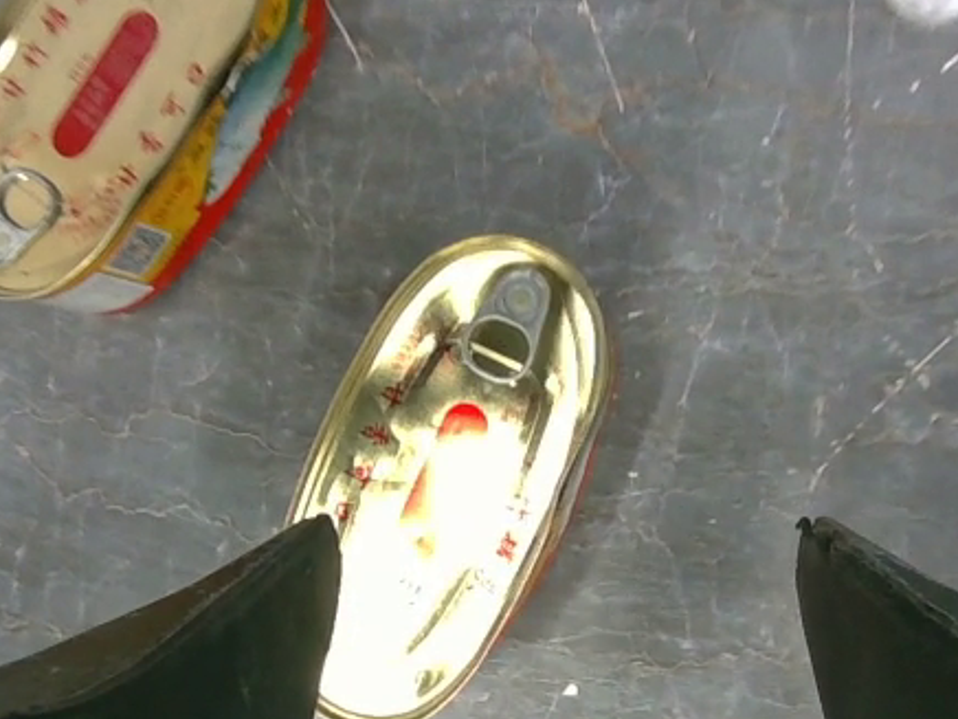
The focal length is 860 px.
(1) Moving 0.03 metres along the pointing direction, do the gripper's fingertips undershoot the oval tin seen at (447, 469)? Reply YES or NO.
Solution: YES.
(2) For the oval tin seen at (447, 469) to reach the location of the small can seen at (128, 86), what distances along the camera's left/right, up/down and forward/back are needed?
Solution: Left: 0.098 metres / up: 0.115 metres / forward: 0.011 metres.
